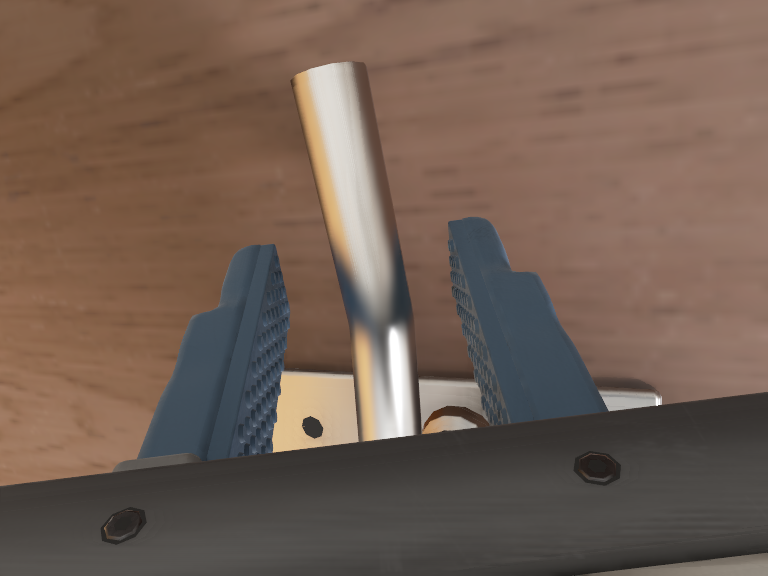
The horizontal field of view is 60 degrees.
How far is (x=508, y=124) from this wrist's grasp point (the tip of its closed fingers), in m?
0.06

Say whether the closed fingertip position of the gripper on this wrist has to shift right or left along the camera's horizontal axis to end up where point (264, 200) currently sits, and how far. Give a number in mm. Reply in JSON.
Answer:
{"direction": "left", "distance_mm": 36}

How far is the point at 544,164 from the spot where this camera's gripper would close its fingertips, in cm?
6.0

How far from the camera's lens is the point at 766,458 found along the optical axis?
6.8cm

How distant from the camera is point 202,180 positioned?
0.760 feet

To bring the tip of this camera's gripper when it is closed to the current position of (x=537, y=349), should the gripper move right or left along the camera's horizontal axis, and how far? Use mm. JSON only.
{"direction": "right", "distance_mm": 29}

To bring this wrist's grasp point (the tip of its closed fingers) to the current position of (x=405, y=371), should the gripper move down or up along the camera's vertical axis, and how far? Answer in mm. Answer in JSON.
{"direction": "down", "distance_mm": 24}

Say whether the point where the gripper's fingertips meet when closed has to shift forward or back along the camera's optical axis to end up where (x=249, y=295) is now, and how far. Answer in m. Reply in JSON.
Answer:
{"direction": "back", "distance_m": 0.026}

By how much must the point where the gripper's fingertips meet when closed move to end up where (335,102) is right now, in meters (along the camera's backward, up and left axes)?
(0.026, 0.033, 0.006)

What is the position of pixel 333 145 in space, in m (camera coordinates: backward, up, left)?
(-0.139, 0.030, 0.011)

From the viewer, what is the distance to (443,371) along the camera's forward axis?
0.21 metres

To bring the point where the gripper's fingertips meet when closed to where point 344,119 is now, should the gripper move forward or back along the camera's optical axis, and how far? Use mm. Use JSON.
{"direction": "back", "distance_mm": 26}

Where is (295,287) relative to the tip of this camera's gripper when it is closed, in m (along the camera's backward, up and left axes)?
(-0.065, -0.005, 0.026)

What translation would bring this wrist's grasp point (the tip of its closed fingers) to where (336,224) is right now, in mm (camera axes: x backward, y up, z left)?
(21, 9, 6)

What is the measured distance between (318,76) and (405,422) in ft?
0.26

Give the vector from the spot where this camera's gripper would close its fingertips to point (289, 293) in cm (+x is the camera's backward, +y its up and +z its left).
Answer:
(-6.7, -0.7, 2.8)

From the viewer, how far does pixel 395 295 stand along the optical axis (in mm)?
144

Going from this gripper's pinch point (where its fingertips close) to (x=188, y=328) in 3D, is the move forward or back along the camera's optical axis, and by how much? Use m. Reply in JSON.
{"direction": "back", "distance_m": 0.035}
